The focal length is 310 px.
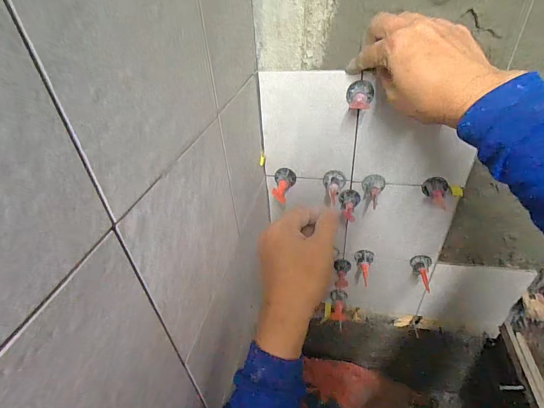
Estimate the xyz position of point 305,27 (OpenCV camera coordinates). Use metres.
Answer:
(0.040, -0.209, 0.364)

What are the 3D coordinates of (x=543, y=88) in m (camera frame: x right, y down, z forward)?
(0.187, -0.080, 0.206)

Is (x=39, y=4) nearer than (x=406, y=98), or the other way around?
(x=39, y=4)

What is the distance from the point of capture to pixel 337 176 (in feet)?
1.46

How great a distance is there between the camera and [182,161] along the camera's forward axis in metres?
0.22

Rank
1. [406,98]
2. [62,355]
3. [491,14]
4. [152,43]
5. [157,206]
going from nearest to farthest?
[62,355] → [152,43] → [157,206] → [406,98] → [491,14]

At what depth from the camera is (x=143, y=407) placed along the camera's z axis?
0.20m

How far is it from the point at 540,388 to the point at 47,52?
0.73 m

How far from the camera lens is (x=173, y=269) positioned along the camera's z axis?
224mm

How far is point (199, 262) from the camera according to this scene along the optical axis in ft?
0.87

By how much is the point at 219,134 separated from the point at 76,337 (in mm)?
192

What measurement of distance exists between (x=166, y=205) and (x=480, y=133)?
9.06 inches

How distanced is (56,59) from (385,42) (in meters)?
0.26

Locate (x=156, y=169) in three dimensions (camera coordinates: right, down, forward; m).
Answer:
(-0.071, -0.021, 0.193)

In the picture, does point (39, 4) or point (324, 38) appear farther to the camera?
point (324, 38)

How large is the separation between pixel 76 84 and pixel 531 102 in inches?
10.43

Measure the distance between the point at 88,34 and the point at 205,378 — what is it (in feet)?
0.96

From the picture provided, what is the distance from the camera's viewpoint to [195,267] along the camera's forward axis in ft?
0.85

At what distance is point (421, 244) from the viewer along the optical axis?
1.619 ft

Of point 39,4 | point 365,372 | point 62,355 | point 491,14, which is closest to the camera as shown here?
point 39,4

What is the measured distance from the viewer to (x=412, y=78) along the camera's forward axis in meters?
0.26

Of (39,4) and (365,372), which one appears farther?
(365,372)

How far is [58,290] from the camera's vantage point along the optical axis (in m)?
0.13
